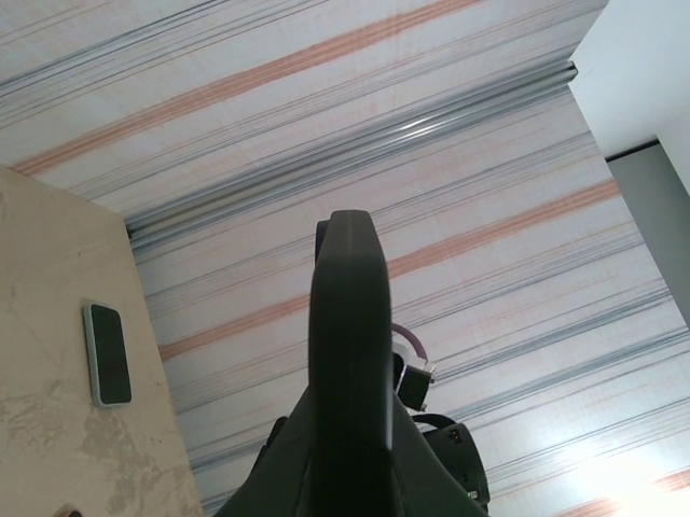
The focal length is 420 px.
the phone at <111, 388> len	0.150 metres.
